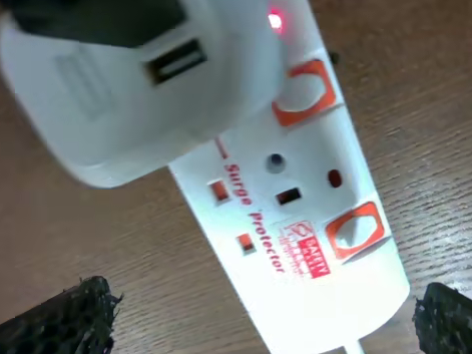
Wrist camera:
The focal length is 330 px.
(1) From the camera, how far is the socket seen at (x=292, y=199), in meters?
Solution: 0.12
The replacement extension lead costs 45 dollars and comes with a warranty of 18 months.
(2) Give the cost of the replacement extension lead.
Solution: The replacement extension lead costs 45 dollars.
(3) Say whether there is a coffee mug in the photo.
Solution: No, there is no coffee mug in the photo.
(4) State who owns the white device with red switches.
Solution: I can't tell from the photo who owns it.
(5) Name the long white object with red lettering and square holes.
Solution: It is a surge protector power strip.
